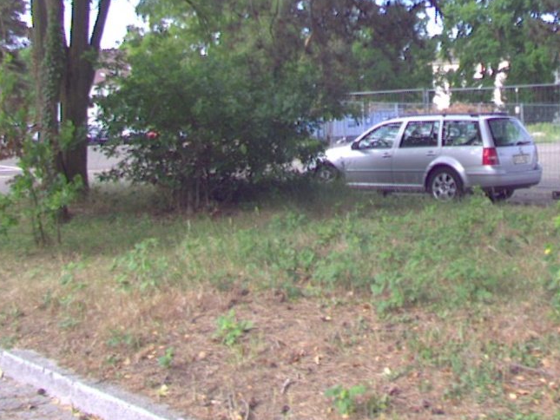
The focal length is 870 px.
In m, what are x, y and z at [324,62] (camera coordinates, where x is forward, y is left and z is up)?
(11.17, -0.58, 1.86)

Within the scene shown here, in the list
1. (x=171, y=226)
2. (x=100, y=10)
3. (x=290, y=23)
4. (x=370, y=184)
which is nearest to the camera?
(x=290, y=23)

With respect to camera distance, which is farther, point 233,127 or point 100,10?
point 100,10

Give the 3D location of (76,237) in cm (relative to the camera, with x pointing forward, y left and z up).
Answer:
(1077, 243, -30)

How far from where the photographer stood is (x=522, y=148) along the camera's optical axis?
528 inches

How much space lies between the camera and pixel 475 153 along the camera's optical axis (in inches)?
515

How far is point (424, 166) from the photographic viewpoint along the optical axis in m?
13.7

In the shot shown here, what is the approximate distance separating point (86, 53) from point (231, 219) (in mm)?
3092

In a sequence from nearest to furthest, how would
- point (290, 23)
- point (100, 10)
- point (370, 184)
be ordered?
point (290, 23) < point (100, 10) < point (370, 184)

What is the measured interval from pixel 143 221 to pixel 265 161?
5.85 feet

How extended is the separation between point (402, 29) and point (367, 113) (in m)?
1.89

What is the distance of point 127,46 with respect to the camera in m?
11.1

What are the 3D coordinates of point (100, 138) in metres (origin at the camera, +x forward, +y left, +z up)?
(11.18, 2.26, 0.90)

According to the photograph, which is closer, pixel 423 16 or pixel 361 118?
pixel 423 16

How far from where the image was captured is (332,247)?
8.48m

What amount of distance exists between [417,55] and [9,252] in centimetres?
667

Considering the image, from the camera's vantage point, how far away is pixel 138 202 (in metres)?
12.4

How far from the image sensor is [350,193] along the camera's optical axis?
13.3 metres

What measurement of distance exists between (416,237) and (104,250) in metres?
3.40

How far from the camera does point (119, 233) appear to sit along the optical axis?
10.9m

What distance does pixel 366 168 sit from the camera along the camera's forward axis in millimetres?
14505

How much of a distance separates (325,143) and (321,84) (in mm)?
1865

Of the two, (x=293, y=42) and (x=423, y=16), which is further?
(x=423, y=16)
